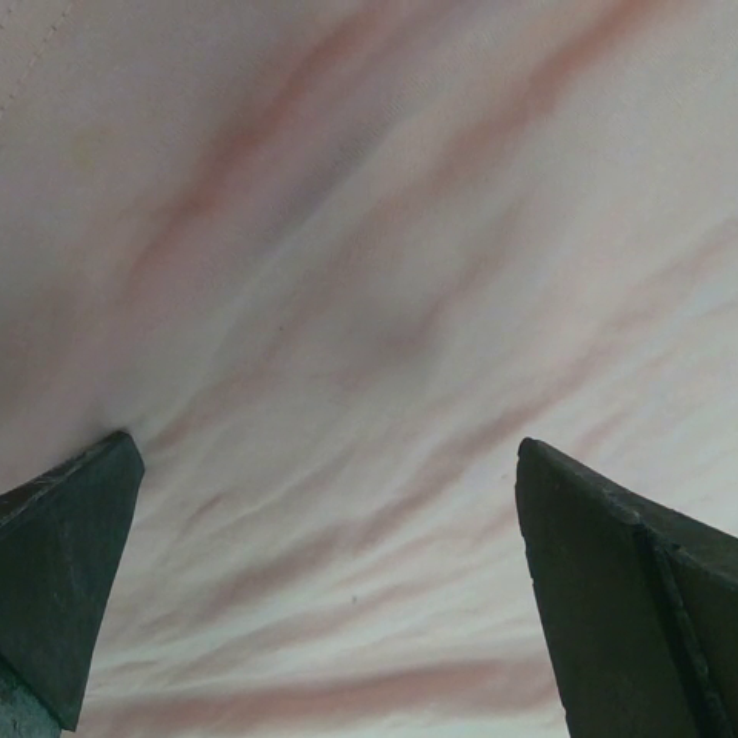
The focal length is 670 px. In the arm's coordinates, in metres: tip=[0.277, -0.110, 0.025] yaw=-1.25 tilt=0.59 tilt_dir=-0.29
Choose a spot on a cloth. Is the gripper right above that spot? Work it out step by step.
Cloth: at (342, 242)
Spot straight below the gripper: (298, 419)
Offset right in the picture ~ 0.009 m
Offset up in the picture ~ 0.043 m
Picture right, in the arm's axes = (cos(yaw), sin(yaw)) = (cos(-1.25), sin(-1.25)) = (0.315, -0.949)
Picture up, in the arm's axes = (-sin(yaw), cos(yaw)) = (0.949, 0.315)
Move = offset right * picture right + offset up * picture up = 0.009 * (0.315, -0.949) + 0.043 * (0.949, 0.315) = (0.044, 0.005) m
New position = tip + move = (0.277, -0.110) + (0.044, 0.005) = (0.321, -0.105) m
Distance to move = sqrt(0.044**2 + 0.005**2) = 0.044 m
Lined up (within 0.02 m)? 0.044 >= 0.02, so no
